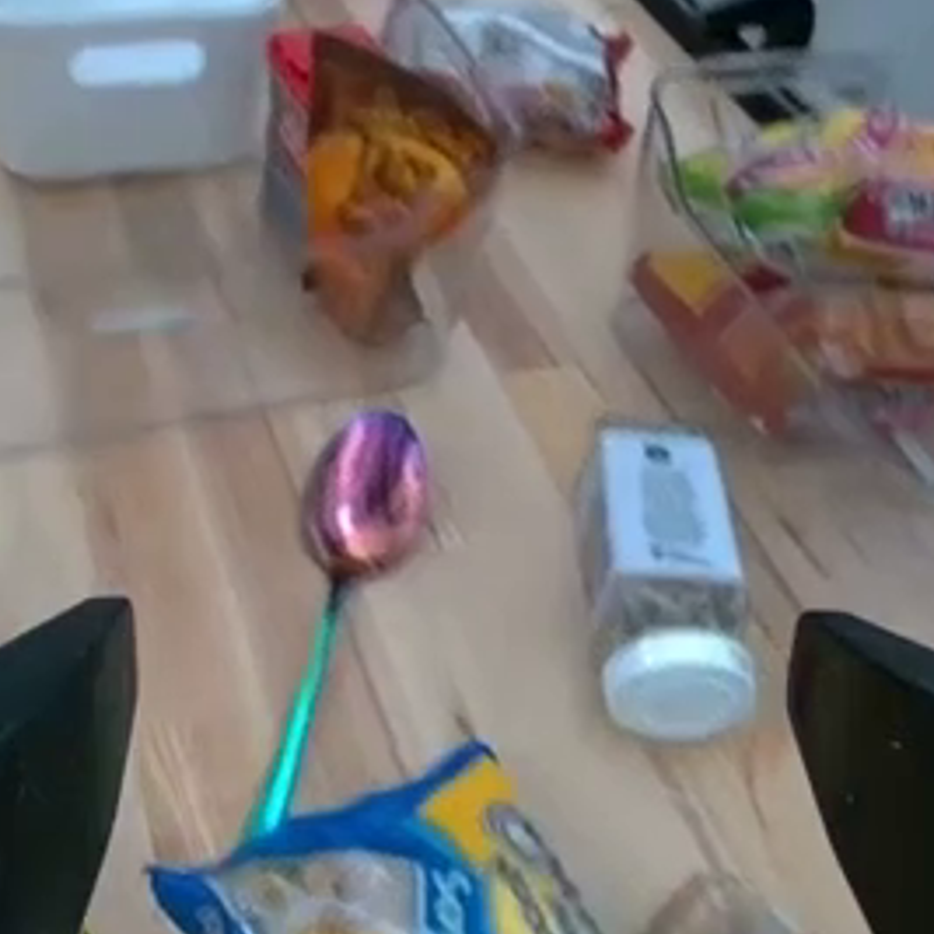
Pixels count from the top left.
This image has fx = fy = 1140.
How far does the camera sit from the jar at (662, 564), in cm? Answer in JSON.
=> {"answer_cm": 36}
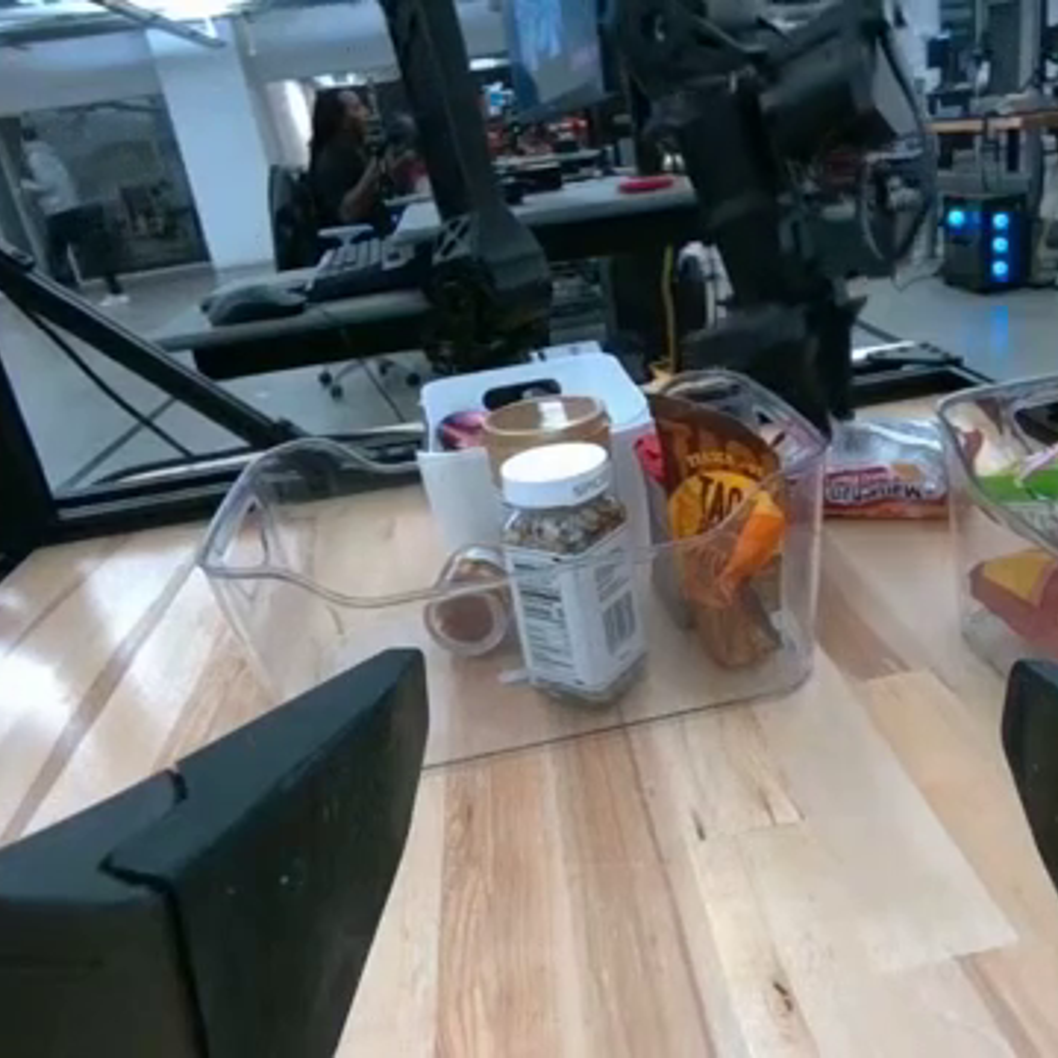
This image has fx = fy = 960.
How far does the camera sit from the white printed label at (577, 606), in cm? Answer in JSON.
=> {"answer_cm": 39}
